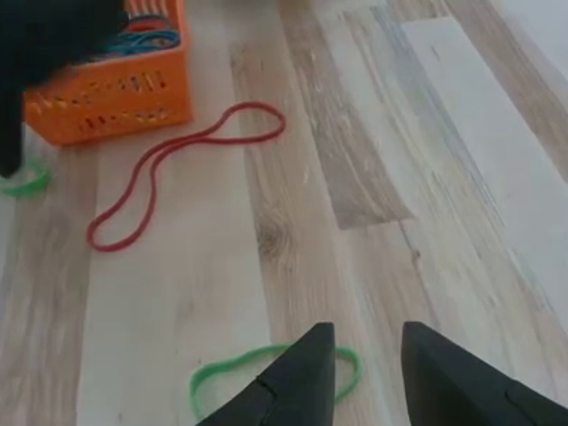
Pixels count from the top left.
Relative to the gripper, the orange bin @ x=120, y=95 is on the left.
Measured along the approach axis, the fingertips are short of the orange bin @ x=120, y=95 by 19 cm.
